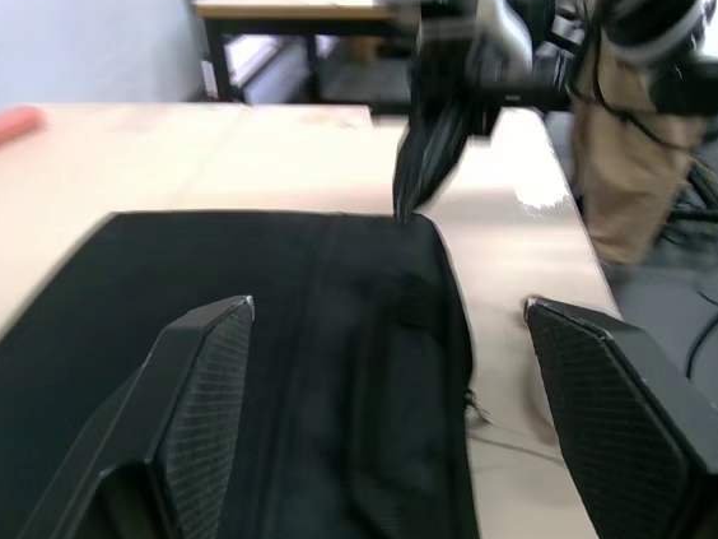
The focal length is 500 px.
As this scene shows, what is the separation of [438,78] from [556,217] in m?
0.221

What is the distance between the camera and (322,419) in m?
0.276

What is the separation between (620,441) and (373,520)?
0.193 m

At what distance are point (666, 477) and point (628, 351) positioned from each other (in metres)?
0.017

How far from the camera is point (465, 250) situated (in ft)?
1.294

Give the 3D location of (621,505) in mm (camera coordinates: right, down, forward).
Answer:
(36, 32, 70)

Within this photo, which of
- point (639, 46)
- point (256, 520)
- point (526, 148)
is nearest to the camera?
point (256, 520)

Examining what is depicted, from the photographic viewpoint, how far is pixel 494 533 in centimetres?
22.5

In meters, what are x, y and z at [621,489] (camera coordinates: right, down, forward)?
(0.036, 0.030, 0.070)

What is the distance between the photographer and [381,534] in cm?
23.1

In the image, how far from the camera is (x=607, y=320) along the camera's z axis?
0.081 metres

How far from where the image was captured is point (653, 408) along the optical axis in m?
0.064

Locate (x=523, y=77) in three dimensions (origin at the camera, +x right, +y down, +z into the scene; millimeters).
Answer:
(82, -96, 251)

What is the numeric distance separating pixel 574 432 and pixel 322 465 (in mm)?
194

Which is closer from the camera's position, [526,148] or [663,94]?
[663,94]

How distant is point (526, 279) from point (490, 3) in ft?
0.630

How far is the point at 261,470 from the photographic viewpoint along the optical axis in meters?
0.252

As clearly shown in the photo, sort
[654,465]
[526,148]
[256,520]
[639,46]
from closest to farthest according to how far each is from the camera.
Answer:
[654,465] → [256,520] → [639,46] → [526,148]

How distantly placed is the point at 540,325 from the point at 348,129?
1.860 feet

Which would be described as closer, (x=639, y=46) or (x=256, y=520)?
(x=256, y=520)

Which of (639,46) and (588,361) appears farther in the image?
(639,46)

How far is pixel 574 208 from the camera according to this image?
44.7 cm

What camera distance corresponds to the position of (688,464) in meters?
0.058
